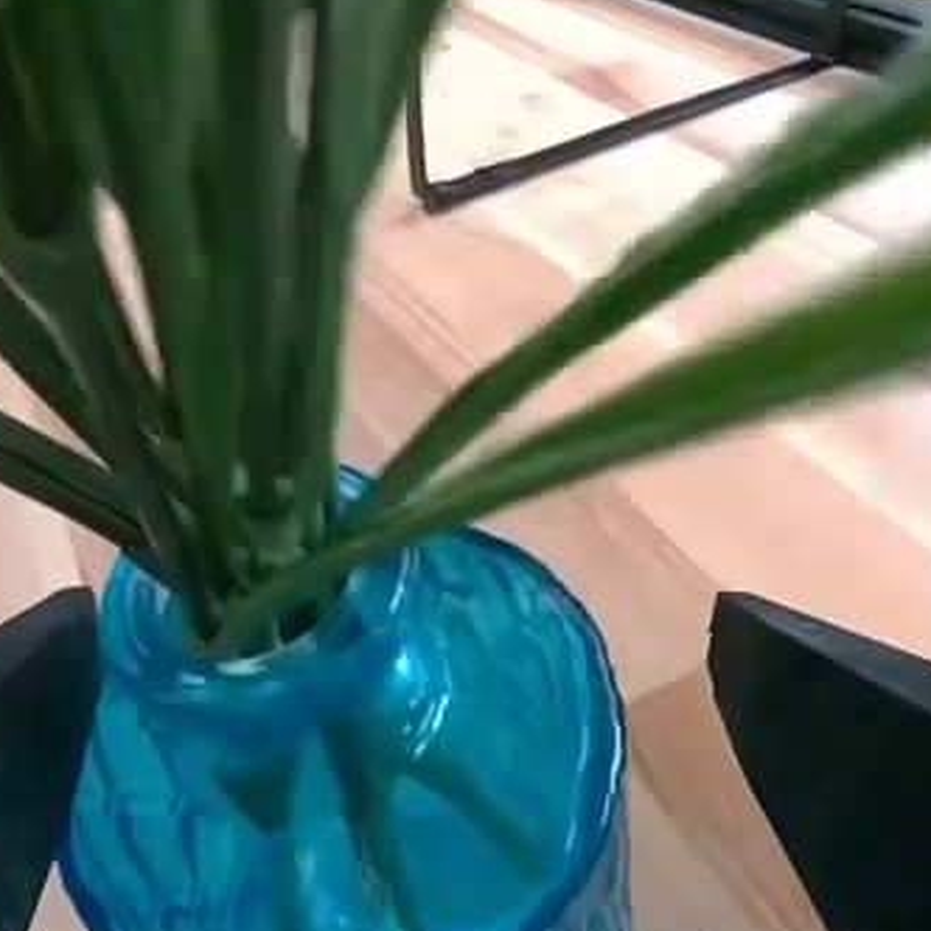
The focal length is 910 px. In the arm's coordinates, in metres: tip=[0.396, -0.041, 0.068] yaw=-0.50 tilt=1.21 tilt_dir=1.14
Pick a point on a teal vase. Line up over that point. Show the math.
Teal vase: pixel (351, 794)
Spot straight below the gripper: (422, 624)
Offset right in the picture ~ -0.010 m
Offset up in the picture ~ -0.020 m
Picture right, in the arm's axes = (cos(yaw), sin(yaw)) = (cos(-0.50), sin(-0.50)) = (0.878, -0.479)
Picture up, in the arm's axes = (-sin(yaw), cos(yaw)) = (0.479, 0.878)
Move = offset right * picture right + offset up * picture up = -0.010 * (0.878, -0.479) + (-0.020) * (0.479, 0.878) = (-0.018, -0.013) m
New position = tip + move = (0.396, -0.041) + (-0.018, -0.013) = (0.378, -0.054) m
Distance to move = sqrt((-0.018)**2 + (-0.013)**2) = 0.022 m
Lined up before the move (within 0.02 m)? 0.022 >= 0.02, so no
